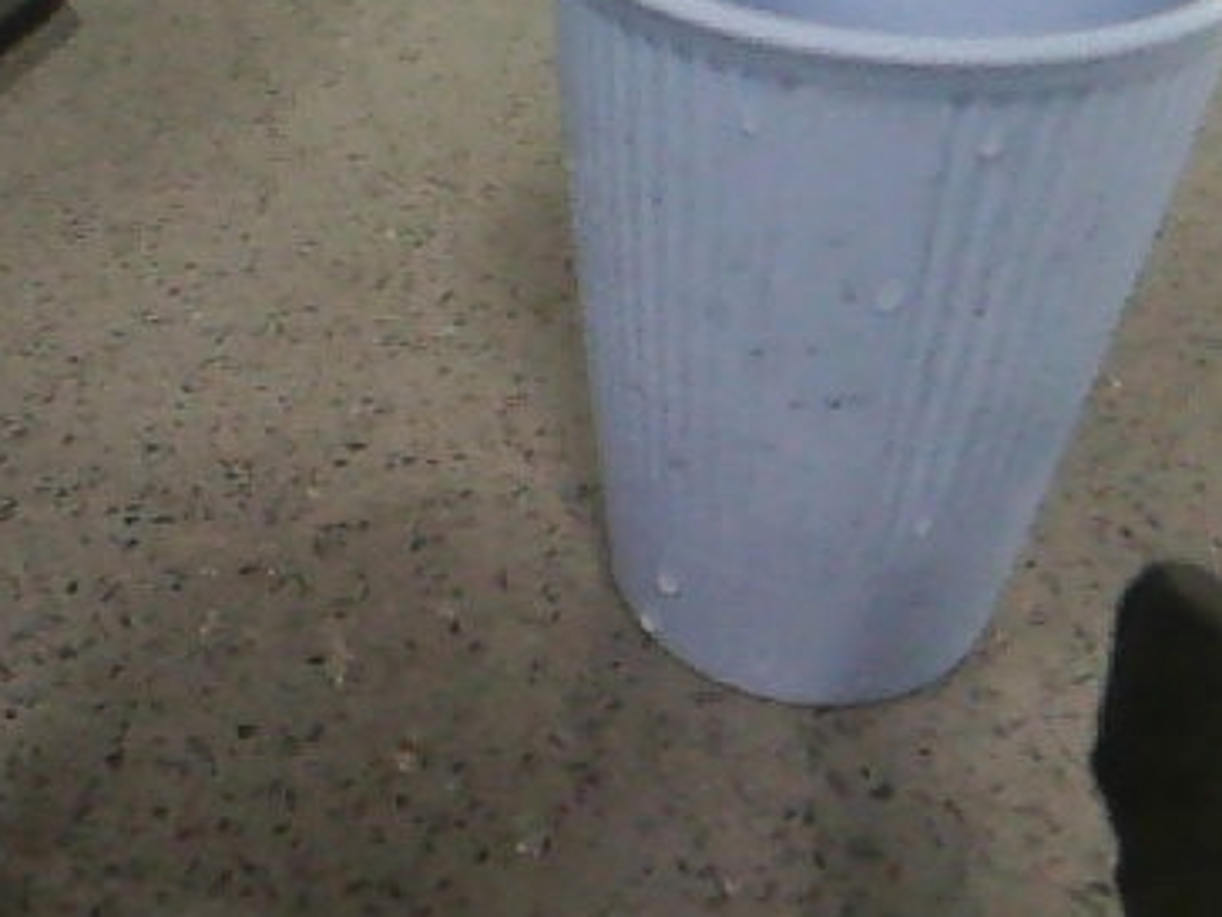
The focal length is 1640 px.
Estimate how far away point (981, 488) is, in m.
0.187
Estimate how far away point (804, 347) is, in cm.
17.2
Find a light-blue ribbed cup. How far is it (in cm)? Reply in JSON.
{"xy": [904, 78], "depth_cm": 15.1}
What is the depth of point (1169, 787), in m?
0.108
